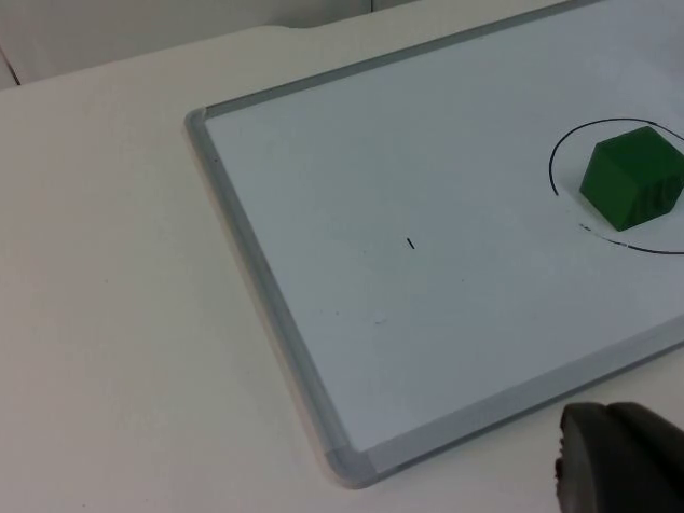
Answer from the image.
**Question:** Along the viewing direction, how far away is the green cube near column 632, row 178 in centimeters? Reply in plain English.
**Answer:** Estimated at 46.9 centimetres.

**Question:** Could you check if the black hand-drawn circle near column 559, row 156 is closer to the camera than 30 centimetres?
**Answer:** No.

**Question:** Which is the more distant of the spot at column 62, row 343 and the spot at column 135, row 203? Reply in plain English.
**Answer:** The spot at column 135, row 203, I'd say.

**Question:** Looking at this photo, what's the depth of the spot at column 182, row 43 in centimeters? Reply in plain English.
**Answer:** It's 71.0 centimetres away.

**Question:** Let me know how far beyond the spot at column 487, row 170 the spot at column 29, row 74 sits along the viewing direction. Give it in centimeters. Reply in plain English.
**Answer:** Depth difference is 12.4 centimetres.

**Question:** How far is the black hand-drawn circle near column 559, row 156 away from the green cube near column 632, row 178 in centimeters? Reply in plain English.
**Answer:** Close to 9.4 centimetres.

